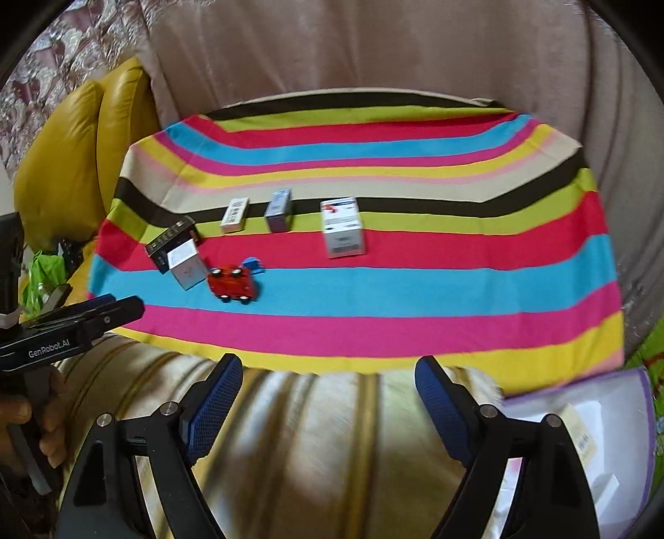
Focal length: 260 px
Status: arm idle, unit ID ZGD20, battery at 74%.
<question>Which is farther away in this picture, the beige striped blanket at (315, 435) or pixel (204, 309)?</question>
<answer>Pixel (204, 309) lies farther out.</answer>
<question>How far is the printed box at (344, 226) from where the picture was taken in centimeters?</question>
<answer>The camera is 26.8 centimetres from the printed box at (344, 226).</answer>
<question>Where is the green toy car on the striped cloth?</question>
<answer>The toy car is red, not green; it's near the white cube-shaped box.</answer>
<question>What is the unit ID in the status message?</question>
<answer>ZGD20</answer>
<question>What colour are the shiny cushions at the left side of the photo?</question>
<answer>The shiny cushions are yellow.</answer>
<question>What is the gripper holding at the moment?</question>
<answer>Nothing, it is open and empty.</answer>
